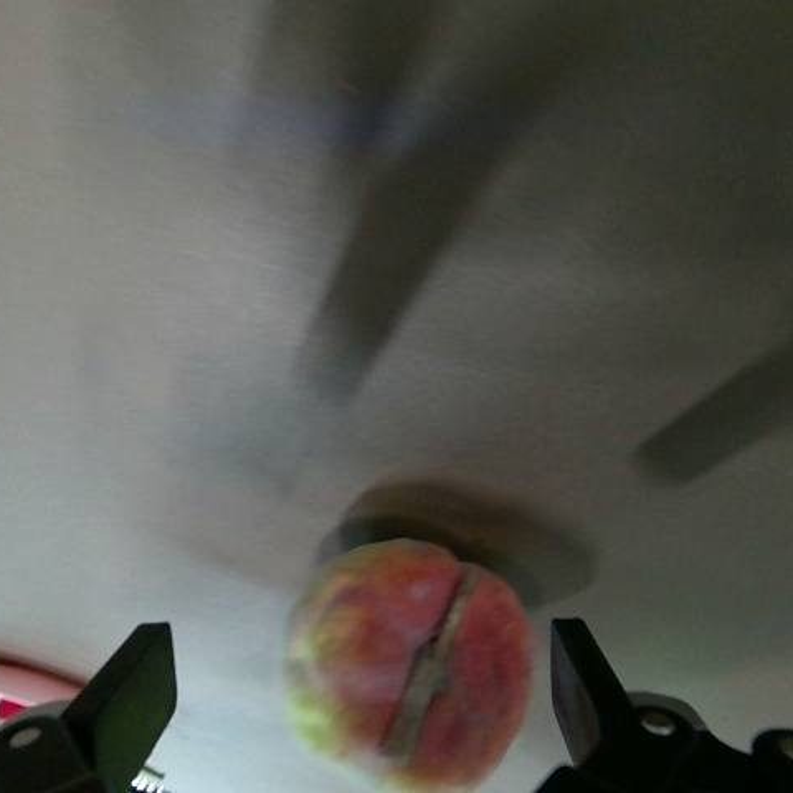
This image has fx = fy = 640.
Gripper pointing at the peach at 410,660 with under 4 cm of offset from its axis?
Yes.
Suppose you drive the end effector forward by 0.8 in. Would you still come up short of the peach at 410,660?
No.
